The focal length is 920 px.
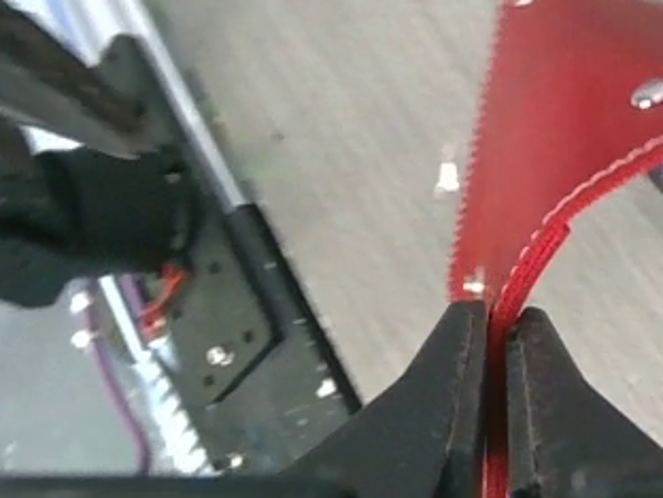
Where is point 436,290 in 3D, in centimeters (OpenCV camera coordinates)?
(4.4, 1.7, 37.9)

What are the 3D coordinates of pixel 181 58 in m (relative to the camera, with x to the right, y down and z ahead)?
(-0.075, -0.100, 0.499)

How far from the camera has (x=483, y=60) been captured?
35.4 cm

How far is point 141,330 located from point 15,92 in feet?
1.209

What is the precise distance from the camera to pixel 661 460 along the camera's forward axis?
80 mm

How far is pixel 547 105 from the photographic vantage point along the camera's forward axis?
152mm

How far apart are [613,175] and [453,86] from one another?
0.250 metres

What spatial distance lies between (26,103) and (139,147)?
0.77 inches

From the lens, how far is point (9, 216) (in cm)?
40.7

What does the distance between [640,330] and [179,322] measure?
0.261 metres

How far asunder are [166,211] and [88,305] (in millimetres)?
120

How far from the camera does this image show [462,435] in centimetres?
9.0

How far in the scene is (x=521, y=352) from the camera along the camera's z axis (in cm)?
11.4

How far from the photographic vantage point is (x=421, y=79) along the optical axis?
378 millimetres

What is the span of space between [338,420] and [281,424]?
0.128ft

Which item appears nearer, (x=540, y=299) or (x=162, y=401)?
(x=540, y=299)

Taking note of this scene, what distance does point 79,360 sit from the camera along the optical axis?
0.584 m

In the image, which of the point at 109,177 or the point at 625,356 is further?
the point at 109,177

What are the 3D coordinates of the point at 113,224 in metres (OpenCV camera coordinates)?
(-0.098, -0.012, 0.453)

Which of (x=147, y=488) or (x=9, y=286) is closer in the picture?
(x=147, y=488)

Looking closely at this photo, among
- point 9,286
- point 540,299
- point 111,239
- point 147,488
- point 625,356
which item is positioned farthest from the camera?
point 111,239

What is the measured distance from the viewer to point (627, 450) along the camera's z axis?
0.272ft

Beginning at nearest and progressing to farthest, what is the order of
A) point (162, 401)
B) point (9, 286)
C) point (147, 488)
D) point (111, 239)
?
point (147, 488) → point (9, 286) → point (111, 239) → point (162, 401)
